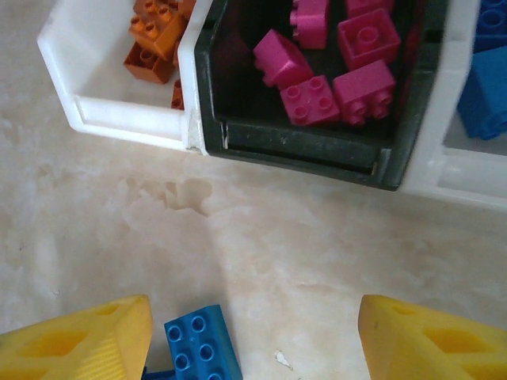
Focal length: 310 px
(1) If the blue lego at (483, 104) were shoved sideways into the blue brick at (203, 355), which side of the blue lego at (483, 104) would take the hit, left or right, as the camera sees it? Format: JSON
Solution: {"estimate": "left"}
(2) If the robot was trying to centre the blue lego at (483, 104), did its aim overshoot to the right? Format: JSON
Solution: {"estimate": "no"}
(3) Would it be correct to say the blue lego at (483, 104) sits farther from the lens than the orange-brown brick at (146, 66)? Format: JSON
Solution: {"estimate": "no"}
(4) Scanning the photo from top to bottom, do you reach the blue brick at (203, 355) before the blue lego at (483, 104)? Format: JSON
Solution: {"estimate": "no"}
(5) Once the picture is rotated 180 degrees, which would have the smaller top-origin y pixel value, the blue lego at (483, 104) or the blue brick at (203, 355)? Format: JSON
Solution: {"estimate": "the blue brick"}
